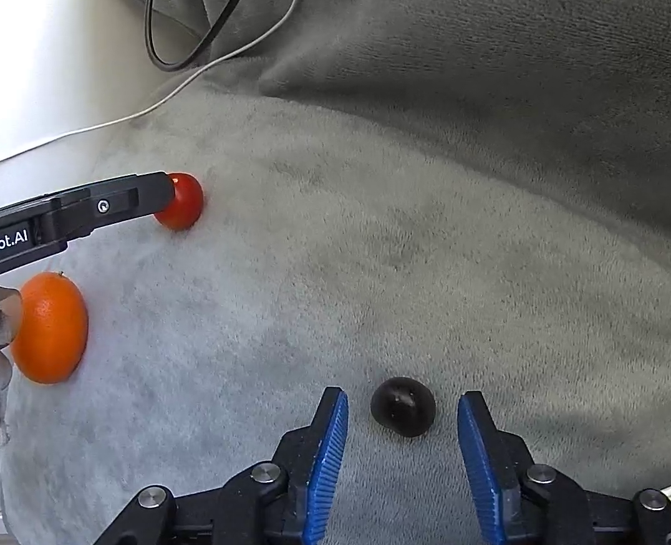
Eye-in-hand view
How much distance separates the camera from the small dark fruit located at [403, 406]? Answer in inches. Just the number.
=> 4.8
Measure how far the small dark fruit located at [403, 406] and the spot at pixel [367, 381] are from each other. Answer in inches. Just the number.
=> 1.0
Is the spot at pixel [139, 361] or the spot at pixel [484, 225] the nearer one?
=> spot at pixel [484, 225]
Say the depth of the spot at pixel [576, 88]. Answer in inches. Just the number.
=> 4.3
